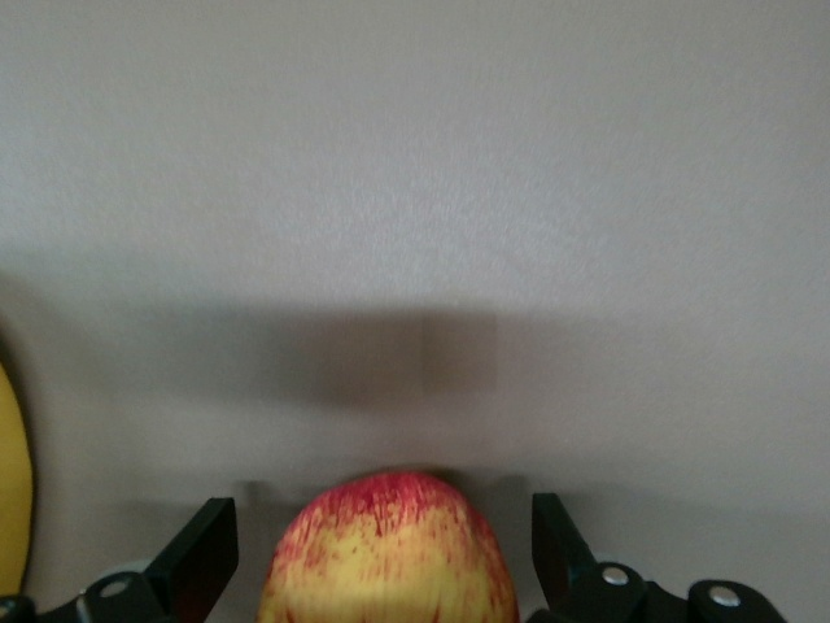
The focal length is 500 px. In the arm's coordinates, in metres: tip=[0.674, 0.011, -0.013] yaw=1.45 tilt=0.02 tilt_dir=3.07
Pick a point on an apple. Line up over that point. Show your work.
Apple: pixel (391, 552)
Spot straight below the gripper: (387, 507)
Offset right in the image: about 0.004 m
Offset up in the image: about 0.008 m (as if seen from straight overhead; perspective puts the point's pixel below the landing spot)
Image right, in the arm's axes = (cos(yaw), sin(yaw)) = (cos(1.45), sin(1.45)) = (0.121, 0.993)
Image up, in the arm's axes = (-sin(yaw), cos(yaw)) = (-0.993, 0.121)
Move = offset right * image right + offset up * image up = 0.004 * (0.121, 0.993) + 0.008 * (-0.993, 0.121) = (-0.007, 0.005) m
Goal = tip + move = (0.674, 0.011) + (-0.007, 0.005) = (0.667, 0.016) m
Distance to move = sqrt((-0.007)^2 + 0.005^2) = 0.009 m
Lined up before moving (within 0.02 m)? 0.009 < 0.02, so yes
